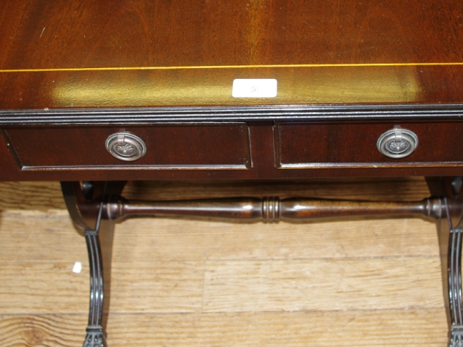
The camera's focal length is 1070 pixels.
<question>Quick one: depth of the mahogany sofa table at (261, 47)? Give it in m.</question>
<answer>I'd estimate 1.12 m.</answer>
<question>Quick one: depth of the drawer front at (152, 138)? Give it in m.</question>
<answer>I'd estimate 1.13 m.</answer>
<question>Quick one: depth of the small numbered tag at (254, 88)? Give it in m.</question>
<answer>I'd estimate 1.08 m.</answer>
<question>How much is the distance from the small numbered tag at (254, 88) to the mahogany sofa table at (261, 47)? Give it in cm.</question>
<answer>I get 6 cm.</answer>
